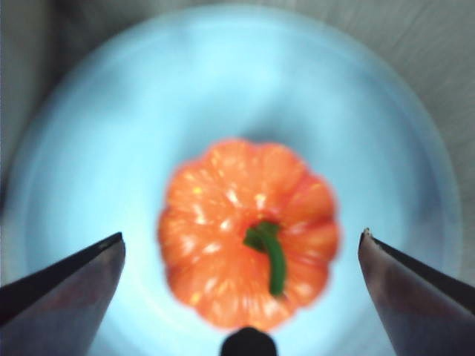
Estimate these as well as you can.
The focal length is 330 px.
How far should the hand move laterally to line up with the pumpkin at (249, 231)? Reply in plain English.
I need to move sideways to line up with the pumpkin at (249, 231), and the move is 2mm right.
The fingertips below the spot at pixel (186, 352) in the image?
No.
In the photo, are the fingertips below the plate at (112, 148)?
Yes.
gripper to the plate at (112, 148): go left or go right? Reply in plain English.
To reach the plate at (112, 148), the hand has to go left.
